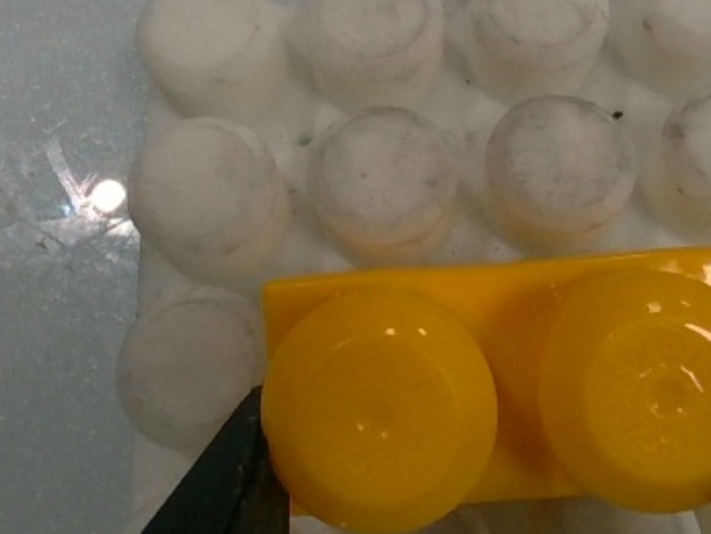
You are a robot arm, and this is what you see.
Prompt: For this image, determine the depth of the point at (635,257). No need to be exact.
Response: 98 mm

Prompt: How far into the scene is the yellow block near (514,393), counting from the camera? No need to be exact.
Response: 93 mm

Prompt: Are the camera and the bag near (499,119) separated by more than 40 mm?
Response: Bag not found

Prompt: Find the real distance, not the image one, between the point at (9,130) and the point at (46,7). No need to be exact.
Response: 30 mm

